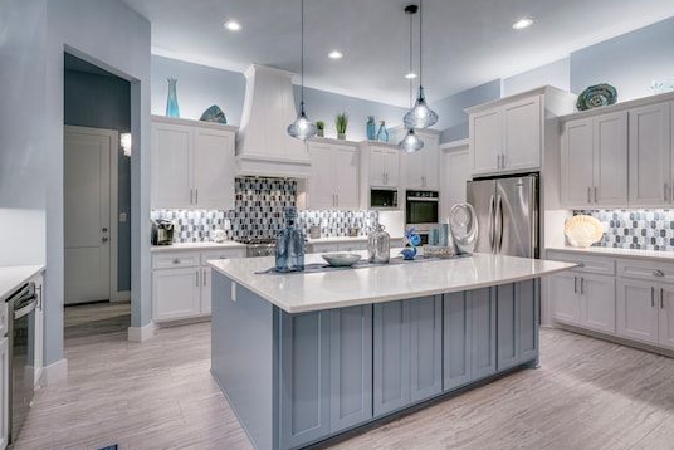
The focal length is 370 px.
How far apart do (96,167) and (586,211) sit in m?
6.19

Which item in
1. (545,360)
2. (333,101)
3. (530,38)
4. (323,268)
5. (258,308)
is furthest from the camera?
(333,101)

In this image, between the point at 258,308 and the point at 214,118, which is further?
the point at 214,118

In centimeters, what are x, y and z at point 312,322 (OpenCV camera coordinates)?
(-13, 49, 190)

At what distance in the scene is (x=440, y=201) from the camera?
20.3ft

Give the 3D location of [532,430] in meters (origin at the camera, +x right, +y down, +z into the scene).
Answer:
(1.12, 1.18, 2.19)

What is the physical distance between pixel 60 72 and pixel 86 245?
9.83 feet

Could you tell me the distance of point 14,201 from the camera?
2607mm

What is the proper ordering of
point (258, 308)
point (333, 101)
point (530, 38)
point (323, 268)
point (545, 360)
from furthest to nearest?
1. point (333, 101)
2. point (530, 38)
3. point (545, 360)
4. point (323, 268)
5. point (258, 308)

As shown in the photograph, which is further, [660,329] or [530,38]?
[530,38]

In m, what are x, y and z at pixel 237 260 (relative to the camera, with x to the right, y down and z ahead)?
(-0.75, 0.27, 2.78)

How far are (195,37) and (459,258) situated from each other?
3.51 m

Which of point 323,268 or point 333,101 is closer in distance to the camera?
point 323,268

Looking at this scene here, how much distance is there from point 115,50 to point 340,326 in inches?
124

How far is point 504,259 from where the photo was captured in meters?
2.95

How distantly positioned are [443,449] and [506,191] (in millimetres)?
3063

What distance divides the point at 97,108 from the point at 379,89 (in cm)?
401

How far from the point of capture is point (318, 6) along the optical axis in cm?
336

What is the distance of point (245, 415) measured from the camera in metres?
2.13

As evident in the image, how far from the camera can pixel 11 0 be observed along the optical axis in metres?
2.54

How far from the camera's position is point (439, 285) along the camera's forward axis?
1.86 m

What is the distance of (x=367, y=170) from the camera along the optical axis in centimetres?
552

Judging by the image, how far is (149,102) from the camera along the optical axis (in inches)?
147
